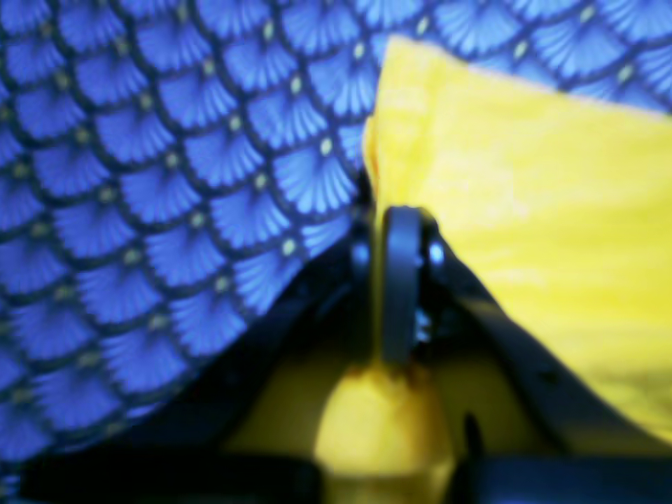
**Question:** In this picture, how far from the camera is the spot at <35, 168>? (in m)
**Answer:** Close to 0.170 metres.

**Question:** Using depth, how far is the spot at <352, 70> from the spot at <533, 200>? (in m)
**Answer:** ~0.084 metres

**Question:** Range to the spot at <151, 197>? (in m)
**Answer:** That's 0.158 metres.

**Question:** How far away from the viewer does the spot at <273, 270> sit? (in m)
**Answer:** Close to 0.142 metres.

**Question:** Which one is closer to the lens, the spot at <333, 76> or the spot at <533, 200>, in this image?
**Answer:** the spot at <533, 200>

